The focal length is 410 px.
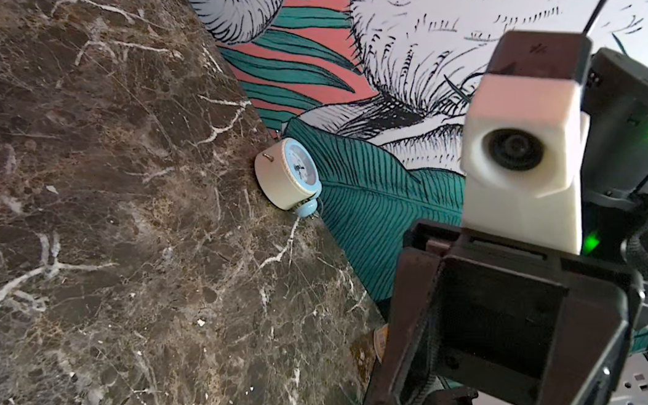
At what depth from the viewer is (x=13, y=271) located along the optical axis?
0.990 feet

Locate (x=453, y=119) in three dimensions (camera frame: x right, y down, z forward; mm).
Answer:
(210, -124, 647)

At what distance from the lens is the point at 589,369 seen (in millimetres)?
125

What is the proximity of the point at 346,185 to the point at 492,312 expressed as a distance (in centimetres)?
57.4

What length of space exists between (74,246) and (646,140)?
15.07 inches

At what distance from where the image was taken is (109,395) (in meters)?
0.313

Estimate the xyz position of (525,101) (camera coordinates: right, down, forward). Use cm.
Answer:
(6.2, -2.9, 12.0)

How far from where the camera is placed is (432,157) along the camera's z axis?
0.676 meters

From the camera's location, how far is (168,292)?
15.33 inches

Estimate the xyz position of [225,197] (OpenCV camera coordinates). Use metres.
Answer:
(-0.114, -0.006, 0.514)

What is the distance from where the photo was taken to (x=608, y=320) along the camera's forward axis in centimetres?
13.4

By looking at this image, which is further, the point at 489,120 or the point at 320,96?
the point at 320,96

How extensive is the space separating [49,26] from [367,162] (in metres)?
0.449

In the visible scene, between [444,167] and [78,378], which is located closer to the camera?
[78,378]

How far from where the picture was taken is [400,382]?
14.3cm

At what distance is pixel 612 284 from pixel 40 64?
17.82 inches

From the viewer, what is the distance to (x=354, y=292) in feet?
2.178

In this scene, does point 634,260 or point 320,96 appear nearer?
point 634,260

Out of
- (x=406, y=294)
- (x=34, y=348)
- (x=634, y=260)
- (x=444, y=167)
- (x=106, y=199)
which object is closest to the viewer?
(x=406, y=294)

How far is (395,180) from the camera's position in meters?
0.708

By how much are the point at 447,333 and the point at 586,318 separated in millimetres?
68

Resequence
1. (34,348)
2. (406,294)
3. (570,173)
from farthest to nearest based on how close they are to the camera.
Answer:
(34,348) > (406,294) > (570,173)

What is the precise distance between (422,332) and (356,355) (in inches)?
18.04
